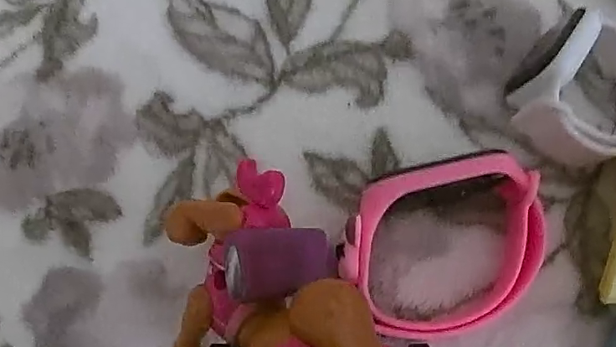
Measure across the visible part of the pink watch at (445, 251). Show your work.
Actual size ≈ 4.9 cm
Edge pixels: (425, 164), (463, 331)
Size in the image = √((463 − 425)² + (331 − 164)²) = 171 px
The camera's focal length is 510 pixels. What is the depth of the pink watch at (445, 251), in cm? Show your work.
Distance from the camera = focal length × actual size / size in the image = 510 × 4.9 / 171 = 14.6 cm
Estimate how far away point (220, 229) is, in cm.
12.7
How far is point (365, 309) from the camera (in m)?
0.107
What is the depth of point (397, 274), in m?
0.155
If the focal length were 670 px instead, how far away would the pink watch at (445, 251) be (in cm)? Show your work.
Distance from the camera = focal length × actual size / size in the image = 670 × 4.9 / 171 = 19.2 cm
